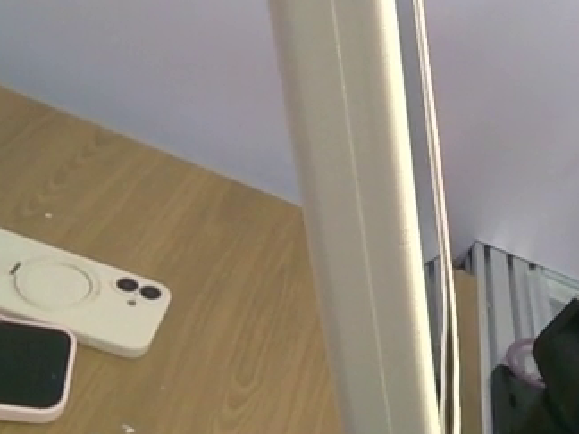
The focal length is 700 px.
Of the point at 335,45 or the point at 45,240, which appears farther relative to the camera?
the point at 45,240

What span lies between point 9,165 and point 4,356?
0.754ft

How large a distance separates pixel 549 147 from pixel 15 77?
1.878ft

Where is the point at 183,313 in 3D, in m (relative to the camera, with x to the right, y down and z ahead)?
(-0.081, 0.076, 0.559)

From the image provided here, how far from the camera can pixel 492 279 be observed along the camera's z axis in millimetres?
746

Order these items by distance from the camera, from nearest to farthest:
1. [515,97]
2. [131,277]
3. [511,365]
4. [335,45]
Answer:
[335,45]
[131,277]
[511,365]
[515,97]

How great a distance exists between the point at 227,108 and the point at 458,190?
0.265 m

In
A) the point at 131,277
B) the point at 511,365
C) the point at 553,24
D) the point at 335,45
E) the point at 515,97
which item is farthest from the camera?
the point at 515,97

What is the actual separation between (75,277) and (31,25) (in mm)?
346

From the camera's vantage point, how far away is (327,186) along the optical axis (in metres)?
0.077

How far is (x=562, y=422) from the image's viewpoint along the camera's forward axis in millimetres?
473

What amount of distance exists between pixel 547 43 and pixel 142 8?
1.319 feet

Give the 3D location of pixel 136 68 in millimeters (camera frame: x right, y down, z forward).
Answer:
(-155, -153, 768)

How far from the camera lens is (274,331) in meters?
0.575

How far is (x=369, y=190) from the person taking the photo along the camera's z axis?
3.00 inches

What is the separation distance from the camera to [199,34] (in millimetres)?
737

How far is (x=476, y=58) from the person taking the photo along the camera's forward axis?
0.689 meters

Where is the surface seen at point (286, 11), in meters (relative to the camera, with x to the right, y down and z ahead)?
(0.000, -0.021, 0.073)

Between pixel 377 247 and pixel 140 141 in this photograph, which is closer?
pixel 377 247

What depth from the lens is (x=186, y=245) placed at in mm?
629

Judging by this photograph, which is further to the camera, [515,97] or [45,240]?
[515,97]

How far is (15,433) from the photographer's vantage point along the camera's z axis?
43.5cm

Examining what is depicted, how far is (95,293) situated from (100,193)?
0.142m
